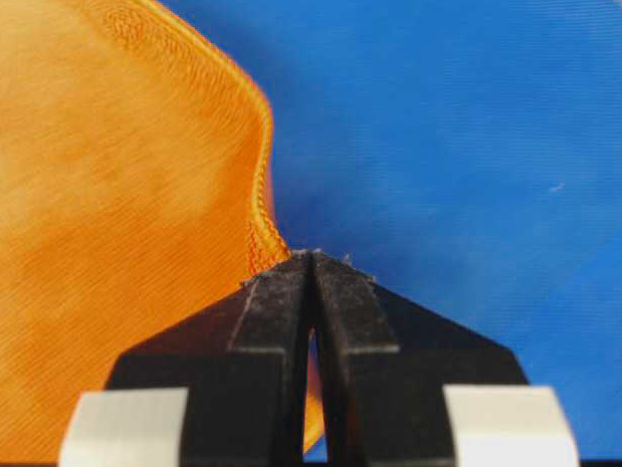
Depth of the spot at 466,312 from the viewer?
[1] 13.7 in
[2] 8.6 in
2
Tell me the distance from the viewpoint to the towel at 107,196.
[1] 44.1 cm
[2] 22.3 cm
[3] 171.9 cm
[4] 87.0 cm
2
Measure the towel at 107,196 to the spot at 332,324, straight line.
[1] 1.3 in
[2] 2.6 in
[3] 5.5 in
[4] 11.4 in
3
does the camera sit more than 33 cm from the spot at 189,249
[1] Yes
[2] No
2
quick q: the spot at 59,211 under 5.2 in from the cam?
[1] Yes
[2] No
2
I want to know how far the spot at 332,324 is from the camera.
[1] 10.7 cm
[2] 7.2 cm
1
